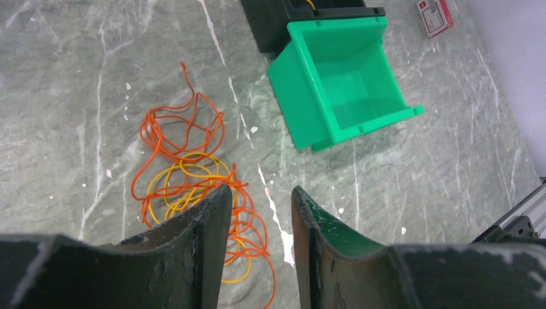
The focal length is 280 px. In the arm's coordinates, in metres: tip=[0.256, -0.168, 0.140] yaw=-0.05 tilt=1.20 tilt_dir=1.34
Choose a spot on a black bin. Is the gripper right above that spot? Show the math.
Black bin: pixel (270, 14)
Going straight down, the gripper lands at: (205, 207)
Error right in the picture ≈ 0.037 m
Error up in the picture ≈ 0.191 m
Picture right, in the arm's axes = (cos(yaw), sin(yaw)) = (cos(-0.05), sin(-0.05)) = (0.999, -0.050)
Picture up, in the arm's axes = (-sin(yaw), cos(yaw)) = (0.050, 0.999)
Move = error right × picture right + error up × picture up = 0.037 × (0.999, -0.050) + 0.191 × (0.050, 0.999) = (0.047, 0.189) m
Target = tip + move = (0.256, -0.168) + (0.047, 0.189) = (0.303, 0.021) m
Length of the move = √(0.047² + 0.189²) = 0.195 m
Lined up (within 0.02 m)? 0.195 ≥ 0.02, so no
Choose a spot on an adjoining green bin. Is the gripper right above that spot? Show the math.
Adjoining green bin: pixel (340, 99)
Going straight down, the gripper lands at: (205, 207)
Error right in the picture ≈ 0.165 m
Error up in the picture ≈ 0.149 m
Picture right, in the arm's axes = (cos(yaw), sin(yaw)) = (cos(-0.05), sin(-0.05)) = (0.999, -0.050)
Picture up, in the arm's axes = (-sin(yaw), cos(yaw)) = (0.050, 0.999)
Move = error right × picture right + error up × picture up = 0.165 × (0.999, -0.050) + 0.149 × (0.050, 0.999) = (0.172, 0.141) m
Target = tip + move = (0.256, -0.168) + (0.172, 0.141) = (0.428, -0.027) m
Length of the move = √(0.172² + 0.141²) = 0.222 m
Lined up (within 0.02 m)? 0.222 ≥ 0.02, so no
